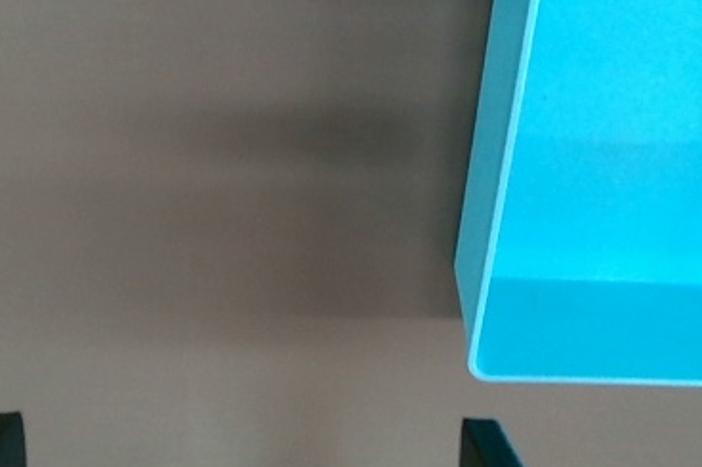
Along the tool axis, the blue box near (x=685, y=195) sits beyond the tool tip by 34.0 cm.
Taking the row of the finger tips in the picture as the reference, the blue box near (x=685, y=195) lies above it.
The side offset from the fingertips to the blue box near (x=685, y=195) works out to 28.0 cm right.
